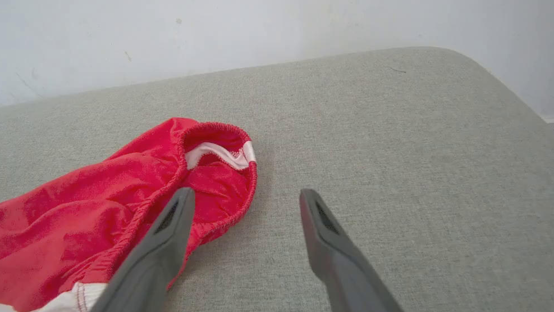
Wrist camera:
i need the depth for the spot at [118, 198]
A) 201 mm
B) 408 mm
A
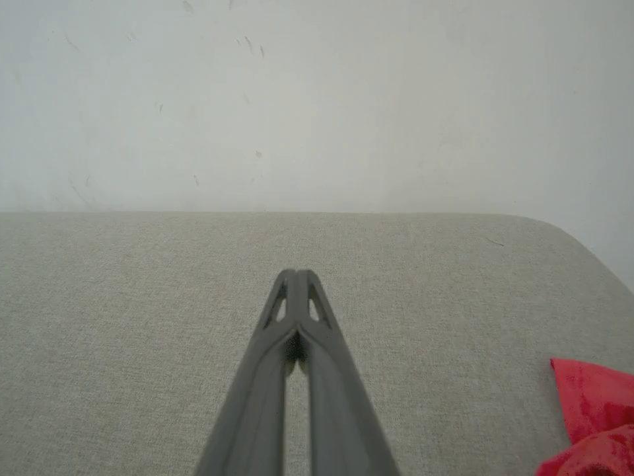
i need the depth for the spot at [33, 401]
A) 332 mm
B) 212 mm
B
